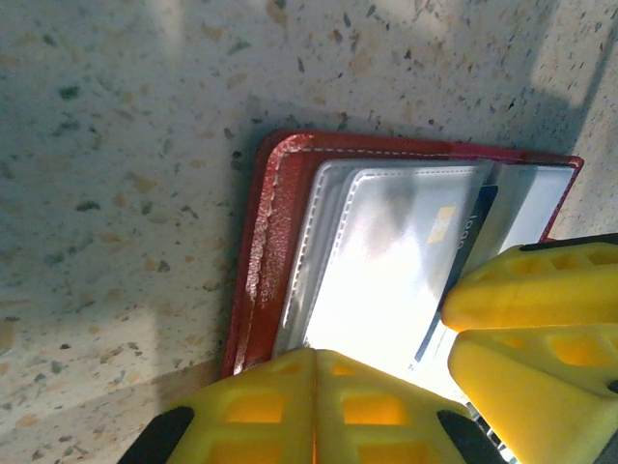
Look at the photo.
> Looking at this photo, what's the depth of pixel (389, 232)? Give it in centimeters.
9 cm.
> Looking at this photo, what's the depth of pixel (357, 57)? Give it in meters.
0.07 m.
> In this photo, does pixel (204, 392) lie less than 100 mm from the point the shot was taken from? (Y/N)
Y.
